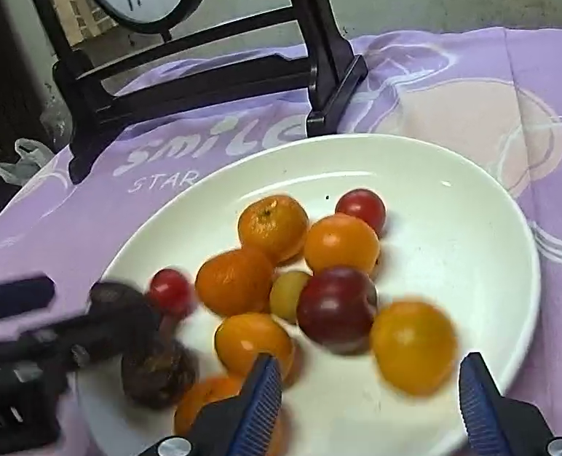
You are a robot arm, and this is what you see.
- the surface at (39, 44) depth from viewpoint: 135.1 cm
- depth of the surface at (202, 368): 23.5 cm
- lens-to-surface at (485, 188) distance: 22.7 cm
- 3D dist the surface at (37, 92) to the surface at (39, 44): 20.4 cm
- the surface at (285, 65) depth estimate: 42.2 cm
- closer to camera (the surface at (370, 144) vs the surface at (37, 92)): the surface at (370, 144)
